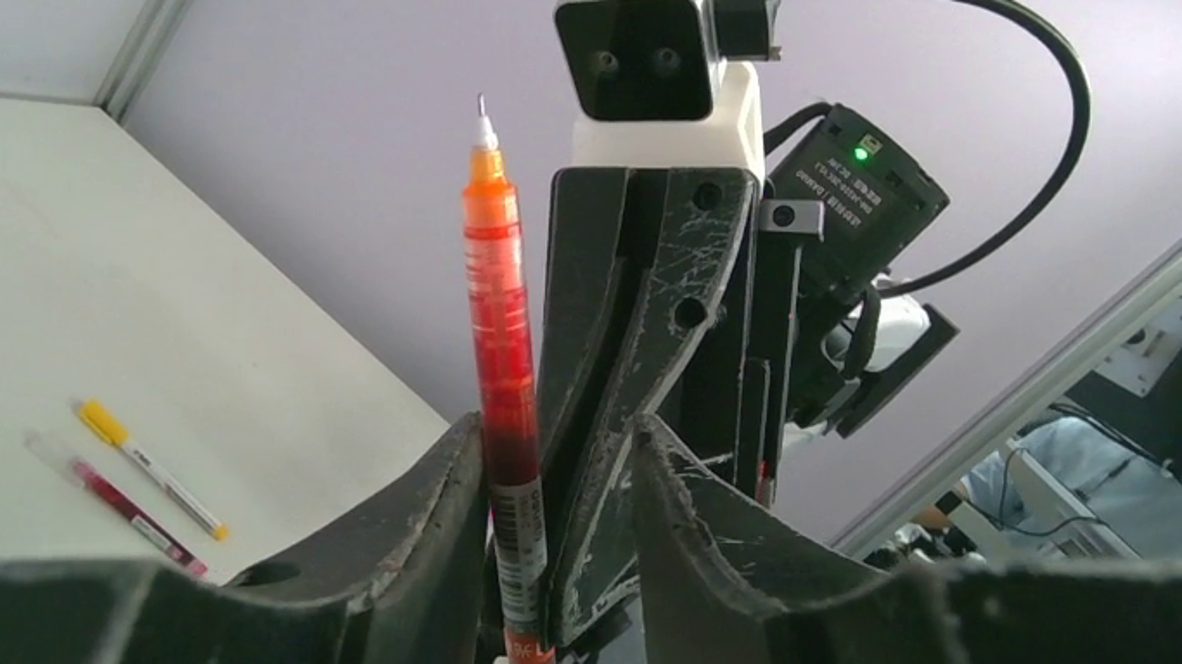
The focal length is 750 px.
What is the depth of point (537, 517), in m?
0.14
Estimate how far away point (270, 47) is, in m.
0.88
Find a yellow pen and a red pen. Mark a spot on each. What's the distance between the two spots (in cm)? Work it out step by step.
Yellow pen: at (97, 417), depth ≈ 53.5 cm
Red pen: at (52, 452), depth ≈ 49.7 cm
Difference across the image ≈ 2.1 cm
Depth difference = 53.5 − 49.7 = 3.8 cm
Total distance = √(difference across the image² + depth difference²) = √(2.1² + 3.8²) = 4.3 cm
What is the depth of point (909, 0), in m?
0.73
